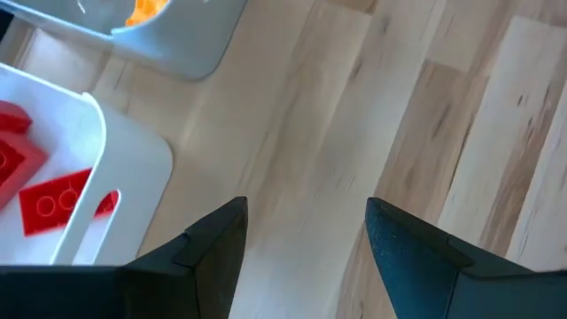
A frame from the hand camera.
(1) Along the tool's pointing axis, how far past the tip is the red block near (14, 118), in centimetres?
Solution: 10.1
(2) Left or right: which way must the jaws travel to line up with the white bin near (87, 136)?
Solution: left
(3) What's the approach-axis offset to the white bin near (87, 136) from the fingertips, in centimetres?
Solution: 10.8
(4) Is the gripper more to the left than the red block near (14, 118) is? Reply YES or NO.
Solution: NO
